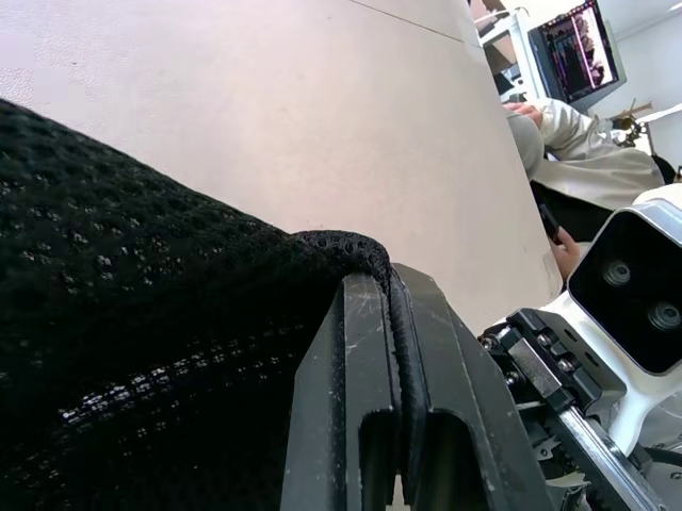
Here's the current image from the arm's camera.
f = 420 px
| point 541,117 camera range | 92.2 cm. |
| farther of point 426,230 and point 20,330 | Point 426,230. |
| distance camera to point 150,269 | 6.9 cm. |
| camera-to-point 516,425 distance | 5.5 cm. |
| point 42,258 depth estimate | 6.4 cm. |
| point 591,147 z distance from camera | 101.0 cm. |
